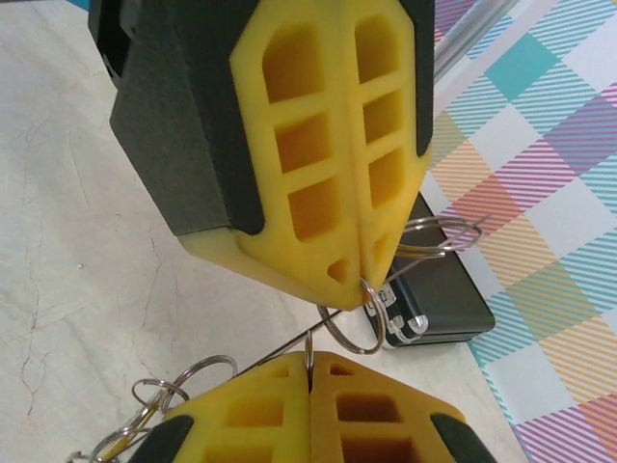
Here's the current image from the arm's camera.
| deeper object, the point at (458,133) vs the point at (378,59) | the point at (458,133) |
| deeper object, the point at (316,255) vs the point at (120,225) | the point at (120,225) |
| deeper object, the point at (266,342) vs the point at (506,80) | the point at (506,80) |
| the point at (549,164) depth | 57.8 centimeters |
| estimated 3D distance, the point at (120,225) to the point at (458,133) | 61.4 centimeters |
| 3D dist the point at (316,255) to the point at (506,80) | 73.1 centimeters |
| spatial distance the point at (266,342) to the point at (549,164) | 51.7 centimeters |
